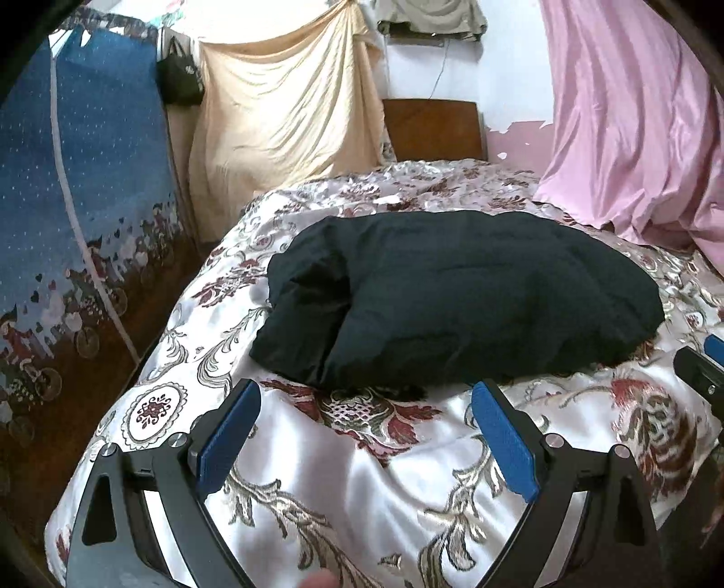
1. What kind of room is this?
a bedroom
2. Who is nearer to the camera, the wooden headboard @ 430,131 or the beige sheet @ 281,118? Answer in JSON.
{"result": "beige sheet"}
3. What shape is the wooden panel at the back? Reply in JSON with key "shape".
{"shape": "rectangular"}
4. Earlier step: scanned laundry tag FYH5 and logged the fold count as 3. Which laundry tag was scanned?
tag FYH5
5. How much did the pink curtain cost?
I can't tell the pink curtain's price from a photo.
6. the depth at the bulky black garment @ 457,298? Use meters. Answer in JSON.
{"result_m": 0.222}
